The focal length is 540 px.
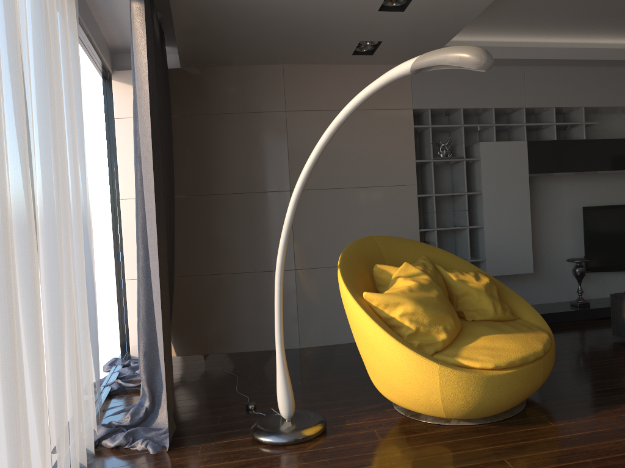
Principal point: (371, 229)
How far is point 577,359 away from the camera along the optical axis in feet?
12.9

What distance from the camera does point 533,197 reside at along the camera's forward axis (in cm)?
562

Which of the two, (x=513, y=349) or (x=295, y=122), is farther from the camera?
(x=295, y=122)

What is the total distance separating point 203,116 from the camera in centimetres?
465

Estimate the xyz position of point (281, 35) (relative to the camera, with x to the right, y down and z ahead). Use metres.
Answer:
(-0.67, -1.42, 3.96)

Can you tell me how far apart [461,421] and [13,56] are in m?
2.57

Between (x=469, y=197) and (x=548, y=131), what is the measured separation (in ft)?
3.34

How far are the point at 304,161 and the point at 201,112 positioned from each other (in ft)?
3.19

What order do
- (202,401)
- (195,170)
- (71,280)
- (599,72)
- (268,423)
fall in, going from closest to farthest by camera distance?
(71,280) → (268,423) → (202,401) → (195,170) → (599,72)

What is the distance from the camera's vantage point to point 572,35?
193 inches

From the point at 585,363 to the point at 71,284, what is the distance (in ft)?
10.8

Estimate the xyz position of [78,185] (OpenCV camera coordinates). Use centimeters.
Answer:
(-145, -21, 266)

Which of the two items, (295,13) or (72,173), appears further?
(295,13)

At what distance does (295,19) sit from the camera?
12.0 ft

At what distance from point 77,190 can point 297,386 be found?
6.16ft

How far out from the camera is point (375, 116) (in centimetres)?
486

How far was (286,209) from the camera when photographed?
4704 mm

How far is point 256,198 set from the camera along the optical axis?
4690mm

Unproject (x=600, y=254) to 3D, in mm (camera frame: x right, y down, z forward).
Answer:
(2414, 271, 5652)

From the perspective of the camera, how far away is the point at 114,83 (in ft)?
15.1

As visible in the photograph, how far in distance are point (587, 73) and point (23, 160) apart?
4.99 meters

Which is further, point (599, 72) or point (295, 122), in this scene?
point (599, 72)

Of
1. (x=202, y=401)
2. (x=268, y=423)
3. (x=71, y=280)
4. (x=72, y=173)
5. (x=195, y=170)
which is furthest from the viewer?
(x=195, y=170)
